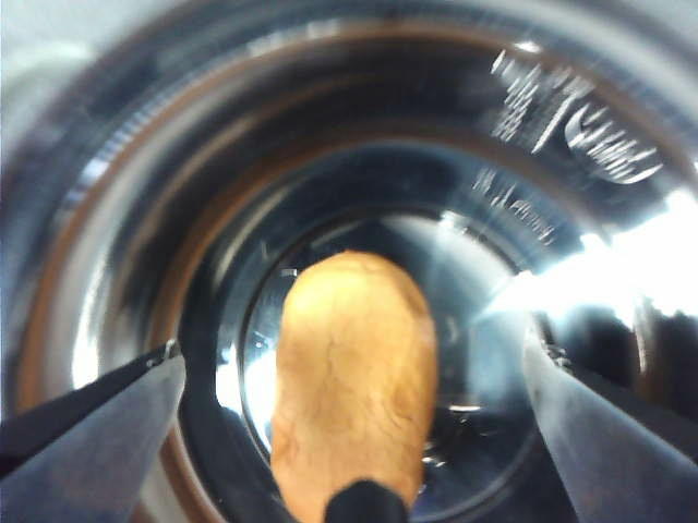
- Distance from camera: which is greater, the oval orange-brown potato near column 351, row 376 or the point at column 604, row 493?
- The oval orange-brown potato near column 351, row 376
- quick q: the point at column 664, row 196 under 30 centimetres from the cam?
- Yes
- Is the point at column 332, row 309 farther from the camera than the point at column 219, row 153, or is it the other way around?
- The point at column 219, row 153
